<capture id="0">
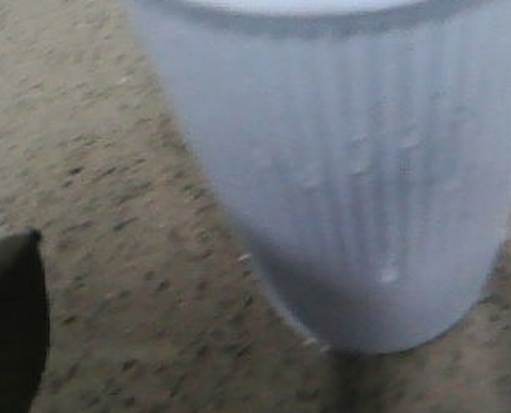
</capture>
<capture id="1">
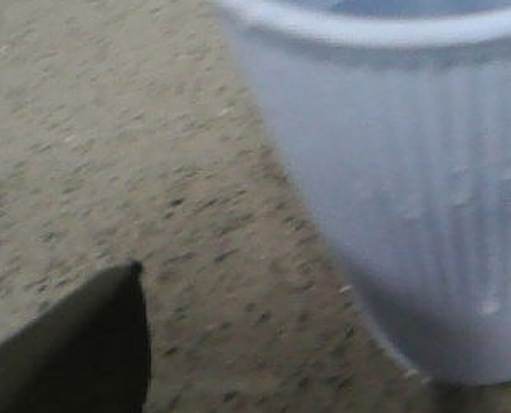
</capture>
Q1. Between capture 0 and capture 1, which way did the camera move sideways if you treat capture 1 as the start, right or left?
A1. right

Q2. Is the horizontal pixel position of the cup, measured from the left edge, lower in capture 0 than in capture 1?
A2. yes

